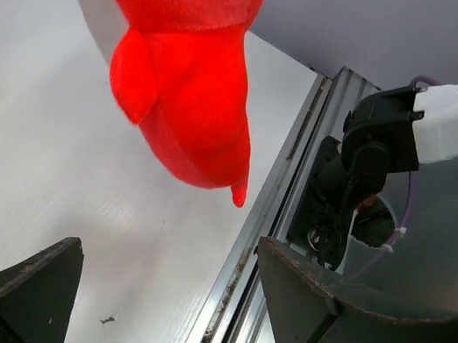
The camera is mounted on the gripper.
My fingers vs the red toy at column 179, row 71: how far apart, left to right?
Answer: right: 0.004 m
how far forward along the approach axis is the red toy relative to the finger tips
Answer: 0.071 m
